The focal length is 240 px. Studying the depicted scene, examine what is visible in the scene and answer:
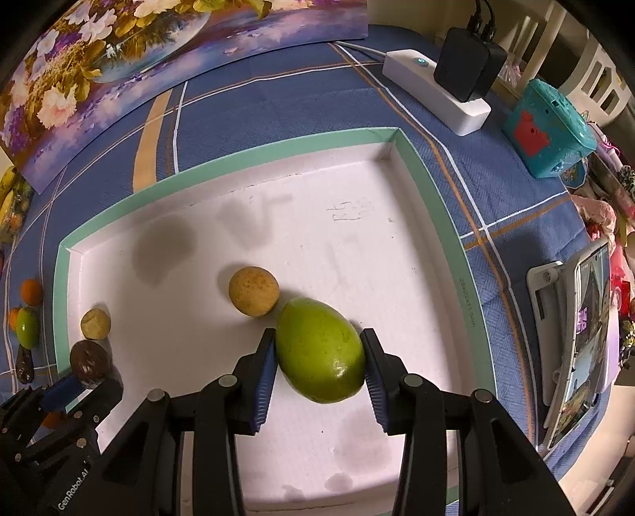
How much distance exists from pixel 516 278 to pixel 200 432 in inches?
7.79

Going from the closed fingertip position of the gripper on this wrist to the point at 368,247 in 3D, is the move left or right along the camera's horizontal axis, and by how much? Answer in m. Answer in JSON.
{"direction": "right", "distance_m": 0.029}

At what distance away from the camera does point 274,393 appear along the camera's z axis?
12.1cm

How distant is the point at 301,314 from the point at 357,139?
4.35 inches

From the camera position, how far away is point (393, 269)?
0.444 ft

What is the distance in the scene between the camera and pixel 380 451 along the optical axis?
0.110m

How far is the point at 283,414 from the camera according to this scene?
11.8 cm

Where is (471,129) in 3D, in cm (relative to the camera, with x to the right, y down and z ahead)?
(14.3, -13.2, 16.1)

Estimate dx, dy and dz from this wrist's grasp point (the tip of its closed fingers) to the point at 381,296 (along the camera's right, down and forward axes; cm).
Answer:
(3.5, -2.3, 0.3)

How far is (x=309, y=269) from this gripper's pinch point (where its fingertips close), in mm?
39

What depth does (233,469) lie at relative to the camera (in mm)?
42

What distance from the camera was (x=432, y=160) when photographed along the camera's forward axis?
15.1 centimetres

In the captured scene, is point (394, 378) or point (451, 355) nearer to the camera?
point (394, 378)

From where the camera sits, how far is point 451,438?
10.8 cm

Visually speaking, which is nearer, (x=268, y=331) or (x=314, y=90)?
(x=268, y=331)

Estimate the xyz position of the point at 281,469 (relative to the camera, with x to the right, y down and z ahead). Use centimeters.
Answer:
(-2.0, 11.7, 10.8)

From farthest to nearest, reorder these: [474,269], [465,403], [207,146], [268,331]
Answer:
1. [207,146]
2. [474,269]
3. [268,331]
4. [465,403]

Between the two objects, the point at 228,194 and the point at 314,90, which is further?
the point at 314,90

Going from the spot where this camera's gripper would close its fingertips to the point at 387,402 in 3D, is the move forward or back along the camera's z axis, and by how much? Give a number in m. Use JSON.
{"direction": "back", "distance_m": 0.062}

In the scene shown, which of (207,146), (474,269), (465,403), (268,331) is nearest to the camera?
(465,403)

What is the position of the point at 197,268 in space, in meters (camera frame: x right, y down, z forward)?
(-0.074, -0.003, 0.139)

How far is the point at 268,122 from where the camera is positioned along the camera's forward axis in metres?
0.164

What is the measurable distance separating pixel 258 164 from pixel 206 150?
60 millimetres

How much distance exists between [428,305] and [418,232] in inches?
1.78

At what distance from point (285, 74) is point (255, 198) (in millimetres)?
161

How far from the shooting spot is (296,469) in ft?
0.356

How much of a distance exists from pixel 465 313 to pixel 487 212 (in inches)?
3.36
